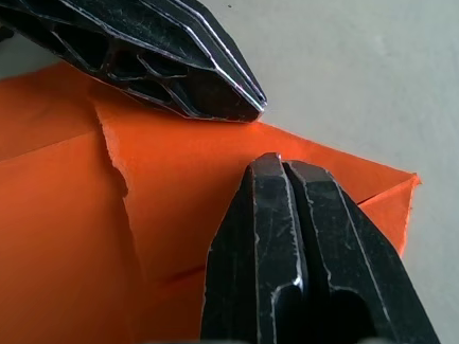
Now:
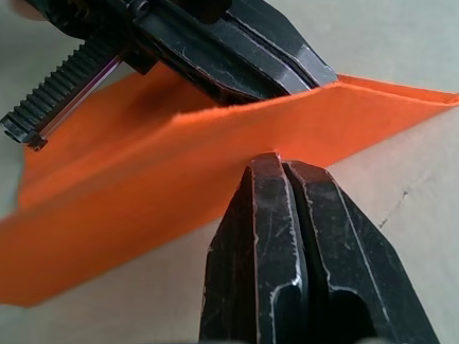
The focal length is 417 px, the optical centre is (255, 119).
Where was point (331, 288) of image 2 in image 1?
on the gripper
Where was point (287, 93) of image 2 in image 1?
moved
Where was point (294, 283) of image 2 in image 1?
on the gripper
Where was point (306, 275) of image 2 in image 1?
on the gripper
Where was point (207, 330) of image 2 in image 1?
on the gripper
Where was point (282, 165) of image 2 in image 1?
on the gripper
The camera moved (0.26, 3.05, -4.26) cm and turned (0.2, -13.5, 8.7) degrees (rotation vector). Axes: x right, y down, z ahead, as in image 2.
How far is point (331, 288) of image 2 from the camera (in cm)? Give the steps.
In image 1: it moves with the camera, so can't triangulate
Depth ~ 5.7 cm
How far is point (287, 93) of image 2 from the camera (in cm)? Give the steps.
In image 1: it moved, so can't triangulate
Depth ~ 11.2 cm
